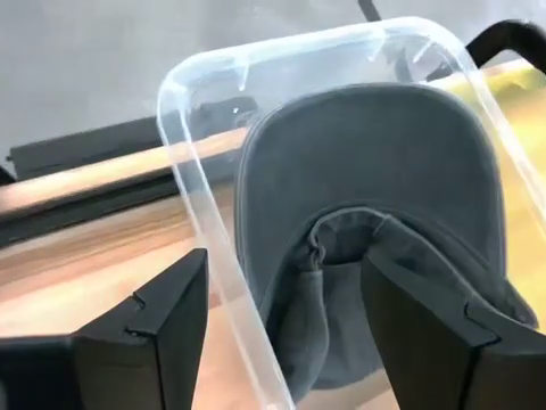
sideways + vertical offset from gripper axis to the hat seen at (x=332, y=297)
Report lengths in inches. right 1.6 inches; down 4.1 inches
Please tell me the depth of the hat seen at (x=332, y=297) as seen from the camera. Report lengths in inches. around 11.1 inches
